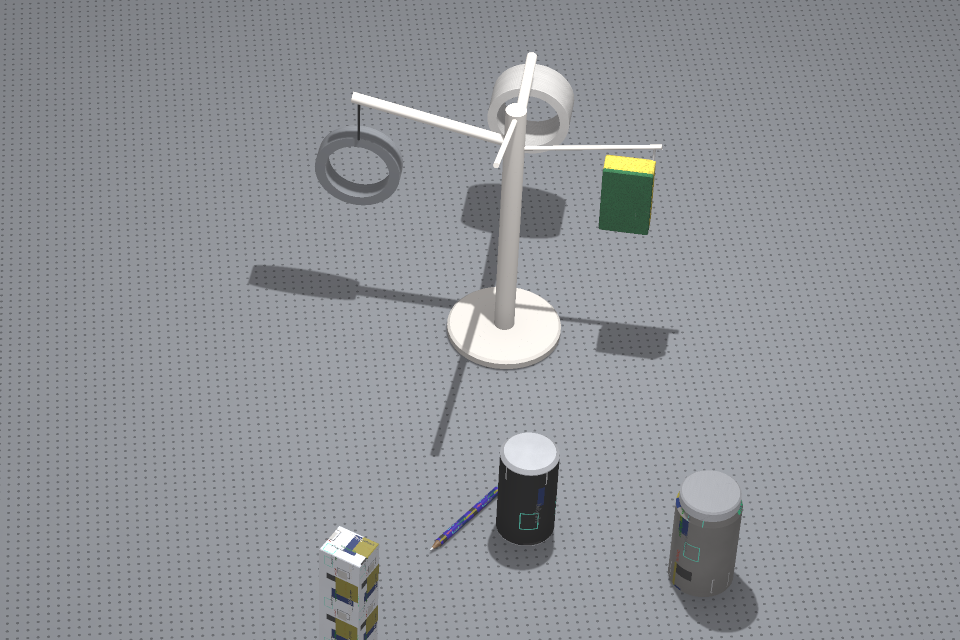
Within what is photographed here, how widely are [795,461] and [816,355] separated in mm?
184

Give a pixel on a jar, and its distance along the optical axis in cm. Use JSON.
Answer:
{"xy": [705, 533], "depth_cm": 325.1}

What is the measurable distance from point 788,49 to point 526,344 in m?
0.709

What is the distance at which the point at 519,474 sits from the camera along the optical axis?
10.808 feet

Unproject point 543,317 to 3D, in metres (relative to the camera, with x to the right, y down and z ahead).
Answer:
(0.077, -0.003, 3.633)

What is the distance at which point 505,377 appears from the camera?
3574mm

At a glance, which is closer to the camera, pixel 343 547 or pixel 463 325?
pixel 343 547

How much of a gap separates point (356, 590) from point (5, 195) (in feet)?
3.043

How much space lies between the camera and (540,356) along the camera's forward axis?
3588 millimetres

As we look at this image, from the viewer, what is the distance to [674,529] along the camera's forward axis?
10.790 ft

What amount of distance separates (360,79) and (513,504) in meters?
0.858

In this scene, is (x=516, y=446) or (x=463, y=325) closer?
(x=516, y=446)

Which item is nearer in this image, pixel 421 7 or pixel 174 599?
pixel 174 599

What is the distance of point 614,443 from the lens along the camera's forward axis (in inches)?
137.78

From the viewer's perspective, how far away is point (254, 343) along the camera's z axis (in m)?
3.602

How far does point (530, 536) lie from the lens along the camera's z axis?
11.021 ft

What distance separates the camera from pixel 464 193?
12.528ft

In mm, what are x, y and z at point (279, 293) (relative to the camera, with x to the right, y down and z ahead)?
(-245, -32, 3668)
